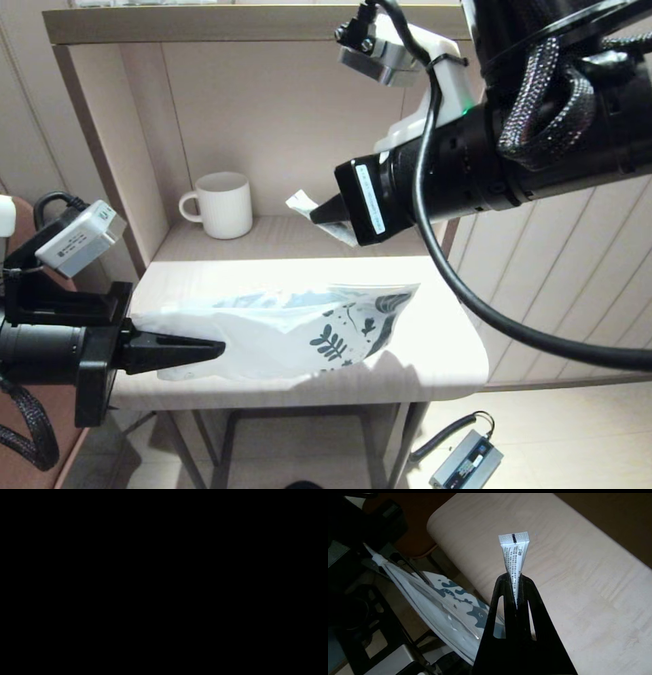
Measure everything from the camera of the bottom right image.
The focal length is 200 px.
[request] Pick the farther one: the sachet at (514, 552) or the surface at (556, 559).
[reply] That would be the surface at (556, 559).
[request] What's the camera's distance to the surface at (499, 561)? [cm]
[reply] Approximately 32.2 cm.
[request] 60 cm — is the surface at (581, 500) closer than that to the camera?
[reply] yes
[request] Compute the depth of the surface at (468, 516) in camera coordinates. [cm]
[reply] Looks like 35.9 cm.
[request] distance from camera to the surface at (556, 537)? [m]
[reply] It's about 0.314 m away.
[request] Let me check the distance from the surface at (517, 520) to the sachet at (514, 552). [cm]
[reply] Just about 24.8 cm.
